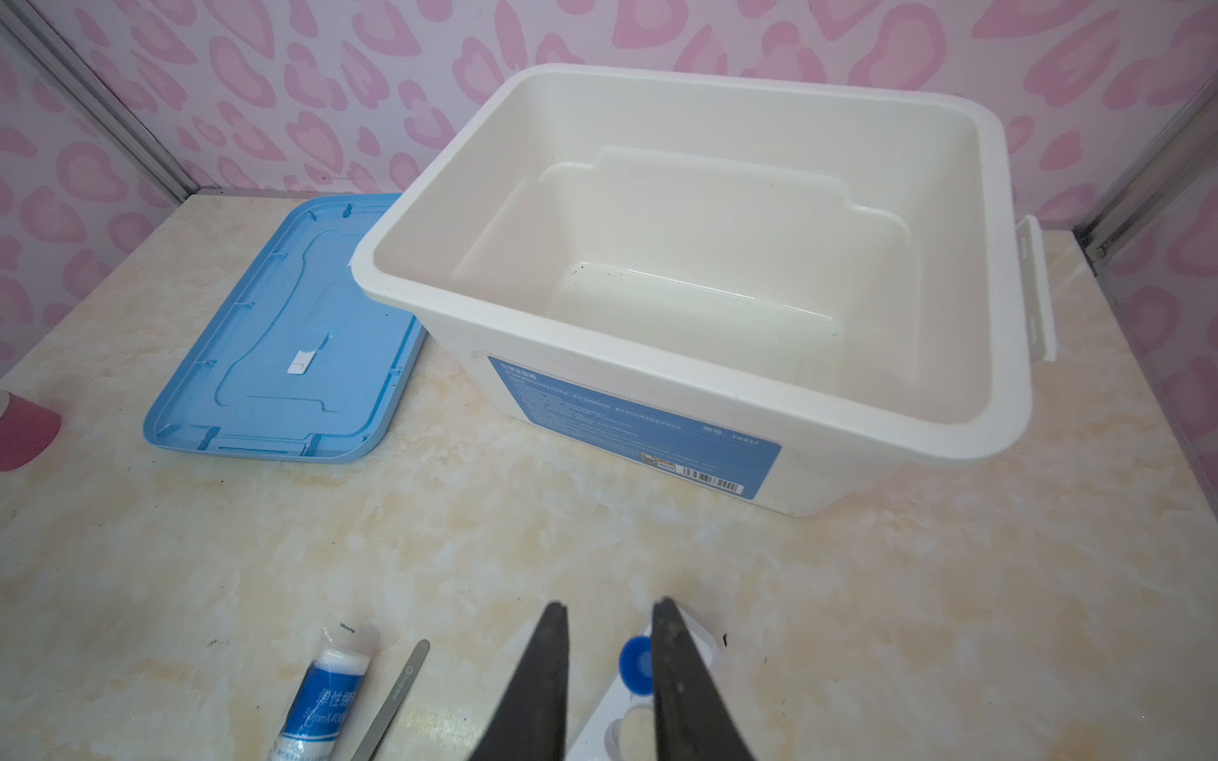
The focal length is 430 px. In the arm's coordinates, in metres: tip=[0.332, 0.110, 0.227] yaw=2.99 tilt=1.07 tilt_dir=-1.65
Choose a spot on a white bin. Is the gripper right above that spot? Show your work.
White bin: pixel (712, 271)
Going straight down, the gripper lands at: (645, 666)
Error right in the picture ≈ 0.084 m
Error up in the picture ≈ 0.295 m
Picture right, in the arm's axes = (cos(yaw), sin(yaw)) = (cos(2.99), sin(2.99)) = (-0.989, 0.151)
Picture up, in the arm's axes = (-sin(yaw), cos(yaw)) = (-0.151, -0.989)
Move = error right × picture right + error up × picture up = 0.084 × (-0.989, 0.151) + 0.295 × (-0.151, -0.989) = (-0.128, -0.279) m
Goal = tip + move = (0.332, 0.110) + (-0.128, -0.279) = (0.204, -0.169) m
Distance to move = √((-0.128)² + (-0.279)²) = 0.307 m
Lined up (within 0.02 m)? 0.307 ≥ 0.02, so no
